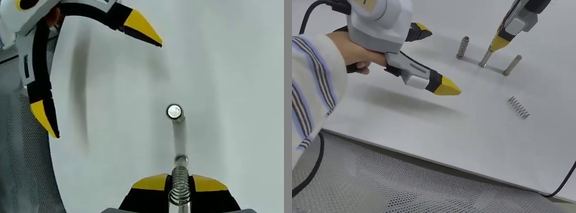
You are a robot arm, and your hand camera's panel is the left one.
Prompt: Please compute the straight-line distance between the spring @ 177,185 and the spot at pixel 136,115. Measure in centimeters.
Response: Approx. 11.4 cm

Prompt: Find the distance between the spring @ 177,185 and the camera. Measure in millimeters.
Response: Approx. 99 mm

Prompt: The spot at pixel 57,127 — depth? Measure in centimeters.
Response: Approx. 16.1 cm

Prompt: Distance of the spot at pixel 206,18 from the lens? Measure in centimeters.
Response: Approx. 19.0 cm

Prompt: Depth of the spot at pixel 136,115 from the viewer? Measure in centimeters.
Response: Approx. 19.7 cm

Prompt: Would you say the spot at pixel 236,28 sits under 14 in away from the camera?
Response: Yep

